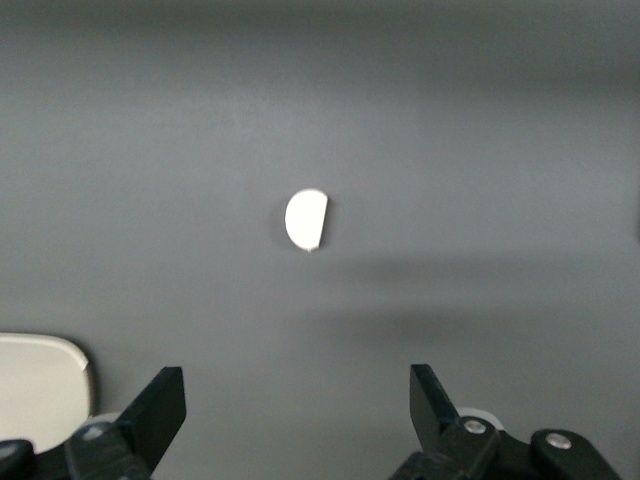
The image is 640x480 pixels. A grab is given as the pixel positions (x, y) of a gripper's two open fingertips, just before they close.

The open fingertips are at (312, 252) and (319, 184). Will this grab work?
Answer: Yes

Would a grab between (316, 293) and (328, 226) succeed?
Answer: No

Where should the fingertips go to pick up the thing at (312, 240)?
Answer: [[279, 213], [332, 222]]

